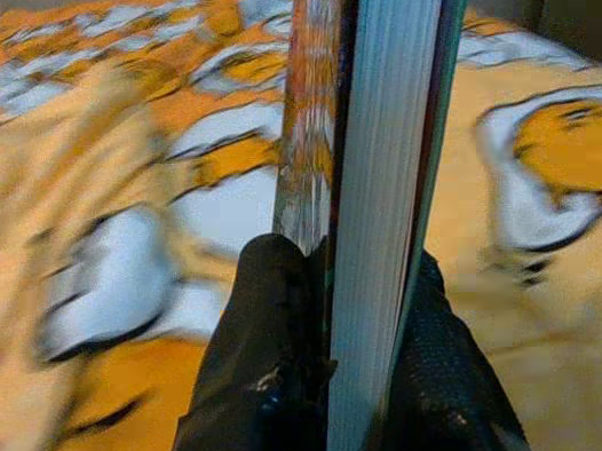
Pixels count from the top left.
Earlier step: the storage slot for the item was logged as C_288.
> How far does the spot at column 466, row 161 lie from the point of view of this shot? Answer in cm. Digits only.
39.9
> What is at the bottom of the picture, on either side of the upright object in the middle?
Black gripper fingers
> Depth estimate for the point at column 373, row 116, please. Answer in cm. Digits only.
5.9
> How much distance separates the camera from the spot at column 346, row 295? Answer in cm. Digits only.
6.2
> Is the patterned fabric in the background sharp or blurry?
The patterned fabric looks blurry.
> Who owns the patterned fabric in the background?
Can't tell from the photo
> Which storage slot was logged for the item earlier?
C_288
